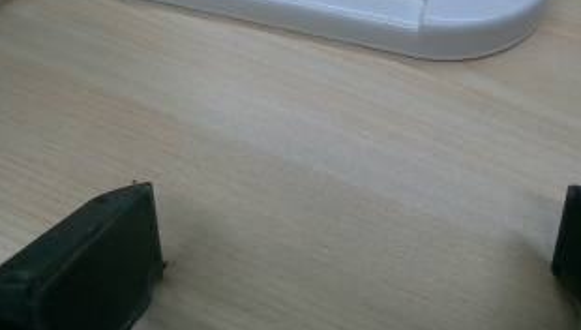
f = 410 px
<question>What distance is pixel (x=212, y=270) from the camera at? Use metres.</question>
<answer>0.098</answer>
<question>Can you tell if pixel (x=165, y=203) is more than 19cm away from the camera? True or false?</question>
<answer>False</answer>
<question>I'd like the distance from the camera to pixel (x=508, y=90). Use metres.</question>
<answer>0.116</answer>
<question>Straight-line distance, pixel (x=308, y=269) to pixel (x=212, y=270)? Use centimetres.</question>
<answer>2.3</answer>
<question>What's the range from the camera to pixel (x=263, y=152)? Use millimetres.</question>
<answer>112</answer>
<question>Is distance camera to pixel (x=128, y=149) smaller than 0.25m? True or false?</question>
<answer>True</answer>
